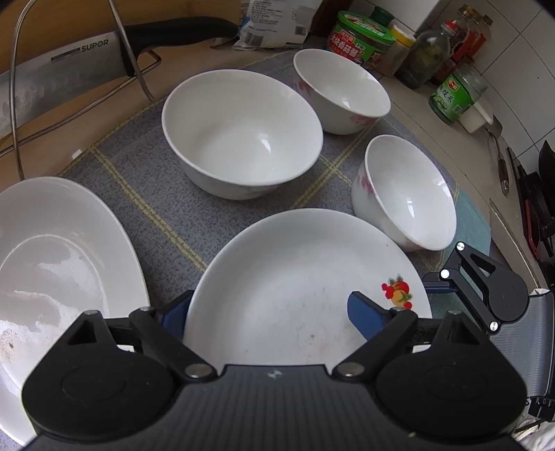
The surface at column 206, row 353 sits 0.13 metres from the camera.
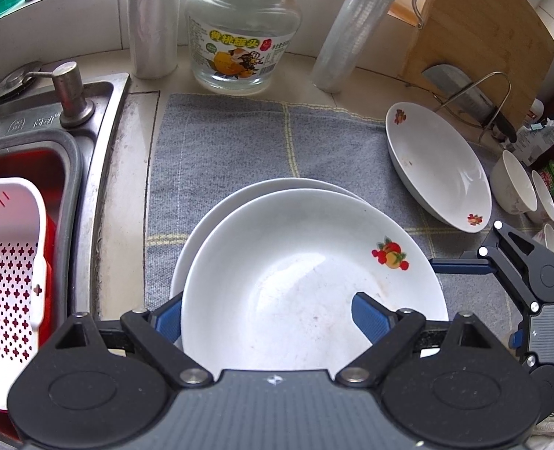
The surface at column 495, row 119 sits 0.33 metres from the camera.
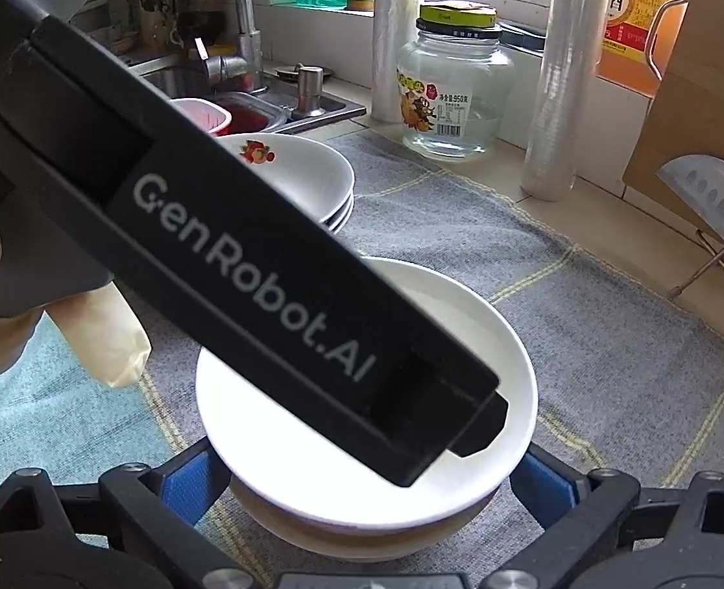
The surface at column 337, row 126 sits 0.52 metres from the camera.
